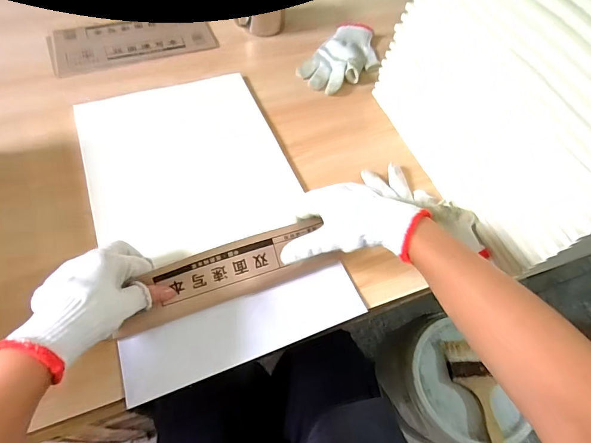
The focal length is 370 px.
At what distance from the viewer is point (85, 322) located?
0.991ft

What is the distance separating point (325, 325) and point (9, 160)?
1.552 ft

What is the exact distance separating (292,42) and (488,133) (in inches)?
16.24

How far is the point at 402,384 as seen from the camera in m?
0.747

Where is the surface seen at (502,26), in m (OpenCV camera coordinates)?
(0.224, -0.211, 0.395)

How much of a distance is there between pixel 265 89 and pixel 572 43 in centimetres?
41.9

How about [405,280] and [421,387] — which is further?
[421,387]

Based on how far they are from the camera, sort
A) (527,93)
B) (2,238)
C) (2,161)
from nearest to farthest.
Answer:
(527,93), (2,238), (2,161)

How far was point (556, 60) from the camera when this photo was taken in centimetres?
34.5

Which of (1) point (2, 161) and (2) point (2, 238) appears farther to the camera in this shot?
(1) point (2, 161)

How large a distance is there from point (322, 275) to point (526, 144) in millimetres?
273

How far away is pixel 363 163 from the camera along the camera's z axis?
1.760 ft

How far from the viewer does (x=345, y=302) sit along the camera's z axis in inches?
16.57

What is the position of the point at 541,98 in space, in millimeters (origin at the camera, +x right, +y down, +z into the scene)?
(252, -127, 375)

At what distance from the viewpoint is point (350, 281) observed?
433 mm

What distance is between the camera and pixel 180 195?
0.485m

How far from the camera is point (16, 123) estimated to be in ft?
1.756

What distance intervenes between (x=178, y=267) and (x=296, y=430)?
0.935 feet

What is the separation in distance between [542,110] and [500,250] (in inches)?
6.53

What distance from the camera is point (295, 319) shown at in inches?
16.33

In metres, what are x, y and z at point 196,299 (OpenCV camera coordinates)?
(-0.109, 0.086, 0.402)

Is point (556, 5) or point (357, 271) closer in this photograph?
point (556, 5)

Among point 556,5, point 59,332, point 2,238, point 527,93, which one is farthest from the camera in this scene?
point 2,238
